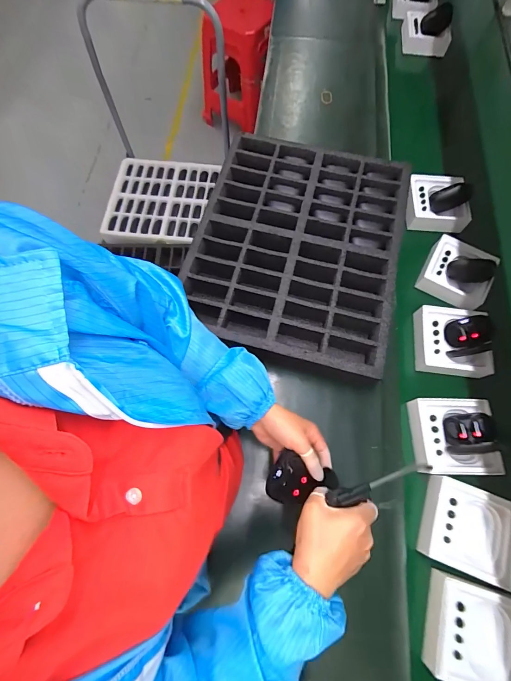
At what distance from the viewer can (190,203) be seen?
4.899ft

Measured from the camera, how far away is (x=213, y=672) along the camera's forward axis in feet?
0.96

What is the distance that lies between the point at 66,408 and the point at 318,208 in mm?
689

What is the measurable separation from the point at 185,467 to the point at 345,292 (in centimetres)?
50.1

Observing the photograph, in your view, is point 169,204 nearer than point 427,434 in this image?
No

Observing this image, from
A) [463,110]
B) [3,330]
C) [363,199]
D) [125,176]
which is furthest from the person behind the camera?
[125,176]

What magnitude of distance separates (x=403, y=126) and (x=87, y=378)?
1689mm

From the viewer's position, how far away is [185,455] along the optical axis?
0.886 ft

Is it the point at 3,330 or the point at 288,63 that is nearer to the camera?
the point at 3,330

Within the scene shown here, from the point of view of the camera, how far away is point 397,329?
742 millimetres

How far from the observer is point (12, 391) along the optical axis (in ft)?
0.57

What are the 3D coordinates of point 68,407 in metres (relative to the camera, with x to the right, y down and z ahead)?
(-0.111, 0.040, 0.189)

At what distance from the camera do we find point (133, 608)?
210 mm

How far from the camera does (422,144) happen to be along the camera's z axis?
4.634 ft

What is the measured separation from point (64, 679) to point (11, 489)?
0.11 m

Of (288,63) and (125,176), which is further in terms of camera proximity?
(125,176)

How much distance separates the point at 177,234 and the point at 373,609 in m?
1.44

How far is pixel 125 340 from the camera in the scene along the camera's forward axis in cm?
26.5

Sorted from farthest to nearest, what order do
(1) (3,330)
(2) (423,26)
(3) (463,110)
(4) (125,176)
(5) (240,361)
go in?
(4) (125,176), (3) (463,110), (2) (423,26), (5) (240,361), (1) (3,330)

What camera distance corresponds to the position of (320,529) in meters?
0.34

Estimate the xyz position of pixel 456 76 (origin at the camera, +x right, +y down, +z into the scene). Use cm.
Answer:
(71.1, -93.5, 113.2)

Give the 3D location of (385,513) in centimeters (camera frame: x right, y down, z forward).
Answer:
(24.1, 31.9, 59.0)

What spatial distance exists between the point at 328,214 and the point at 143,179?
1.19m
